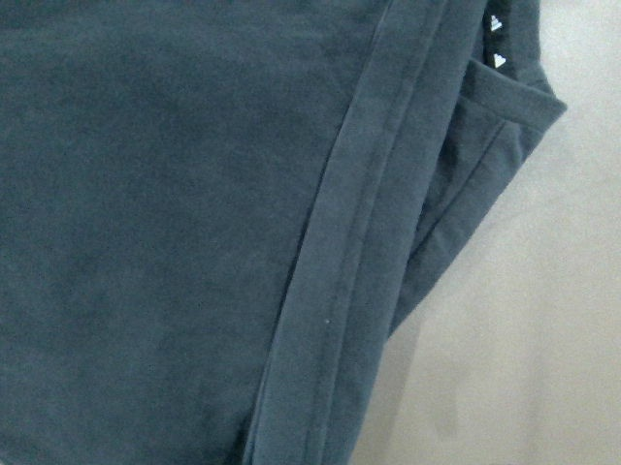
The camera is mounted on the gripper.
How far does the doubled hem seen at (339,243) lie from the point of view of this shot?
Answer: 16.7cm
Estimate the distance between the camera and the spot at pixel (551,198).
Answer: 18.9cm
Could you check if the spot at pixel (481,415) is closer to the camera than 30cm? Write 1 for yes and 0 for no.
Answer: 1
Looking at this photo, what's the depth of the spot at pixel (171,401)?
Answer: 15.1cm
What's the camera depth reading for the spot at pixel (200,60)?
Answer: 17.5cm
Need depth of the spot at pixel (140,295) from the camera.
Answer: 15.5cm
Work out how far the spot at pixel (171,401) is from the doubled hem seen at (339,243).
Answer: 8.0cm
